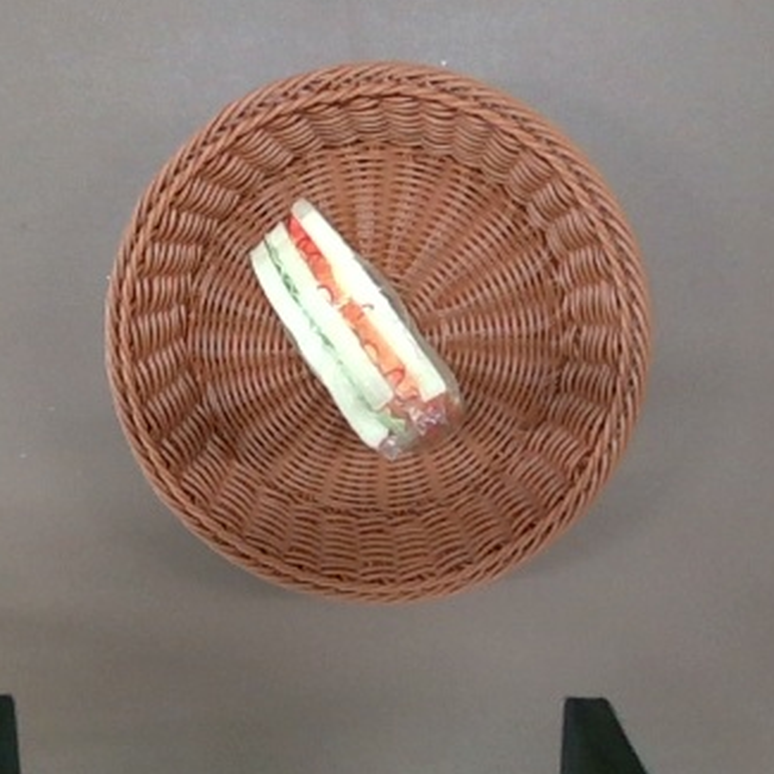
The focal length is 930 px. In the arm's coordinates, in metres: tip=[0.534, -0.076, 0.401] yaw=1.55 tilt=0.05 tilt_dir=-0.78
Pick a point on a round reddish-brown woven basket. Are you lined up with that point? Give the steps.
Round reddish-brown woven basket: at (551, 472)
Spot straight below the gripper: (355, 409)
Gap right in the image ≈ 0.108 m
Gap up in the image ≈ -0.055 m
Image right, in the arm's axes = (cos(yaw), sin(yaw)) = (cos(1.55), sin(1.55)) = (0.021, 1.000)
Image up, in the arm's axes = (-sin(yaw), cos(yaw)) = (-1.000, 0.021)
Move = gap right × image right + gap up × image up = 0.108 × (0.021, 1.000) + (-0.055) × (-1.000, 0.021) = (0.057, 0.107) m
Goal = tip + move = (0.534, -0.076) + (0.057, 0.107) = (0.591, 0.031) m
Distance to move = √(0.057² + 0.107²) = 0.121 m
Lined up (within 0.02 m)? 0.121 ≥ 0.02, so no
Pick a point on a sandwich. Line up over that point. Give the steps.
Sandwich: at (353, 327)
Spot straight below the gripper: (355, 409)
Gap right in the image ≈ -0.002 m
Gap up in the image ≈ 0.036 m
Image right, in the arm's axes = (cos(yaw), sin(yaw)) = (cos(1.55), sin(1.55)) = (0.021, 1.000)
Image up, in the arm's axes = (-sin(yaw), cos(yaw)) = (-1.000, 0.021)
Move = gap right × image right + gap up × image up = -0.002 × (0.021, 1.000) + 0.036 × (-1.000, 0.021) = (-0.036, -0.001) m
Goal = tip + move = (0.534, -0.076) + (-0.036, -0.001) = (0.498, -0.077) m
Distance to move = √((-0.036)² + (-0.001)²) = 0.036 m
Lined up before the move (within 0.02 m)? 0.036 ≥ 0.02, so no
